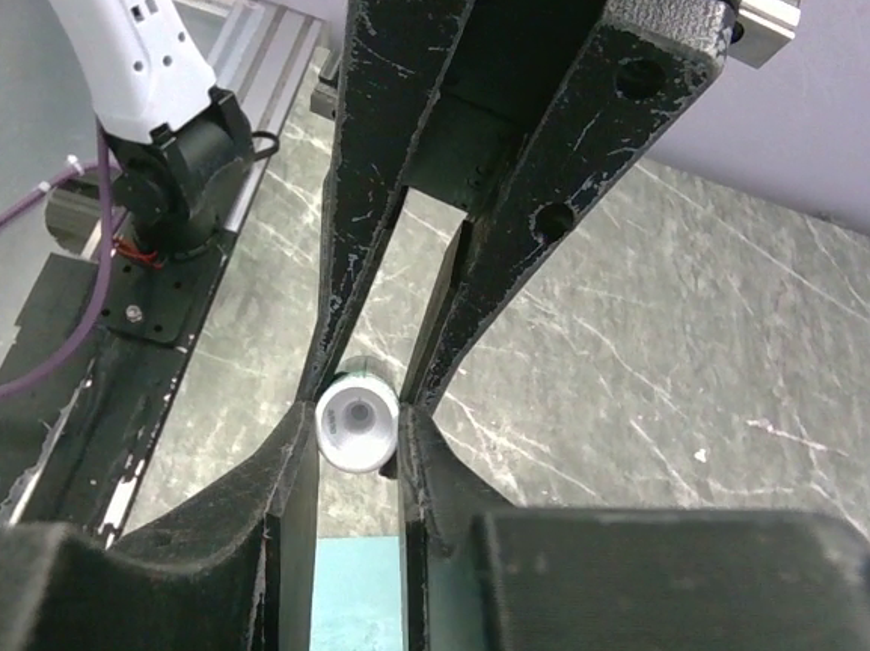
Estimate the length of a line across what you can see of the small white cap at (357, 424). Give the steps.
True span ≈ 2.2 cm
Endpoints: (357, 374), (357, 472)
Span in the image = 472 - 374 = 98 px
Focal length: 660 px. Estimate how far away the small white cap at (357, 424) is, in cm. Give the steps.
Distance = focal length × true span / span in the image = 660 × 2.2 / 98 = 14.8 cm
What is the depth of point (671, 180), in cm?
70.3
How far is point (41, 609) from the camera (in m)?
0.031
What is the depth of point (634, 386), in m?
0.580
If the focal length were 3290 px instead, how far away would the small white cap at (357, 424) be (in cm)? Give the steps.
Distance = focal length × true span / span in the image = 3290 × 2.2 / 98 = 73.9 cm
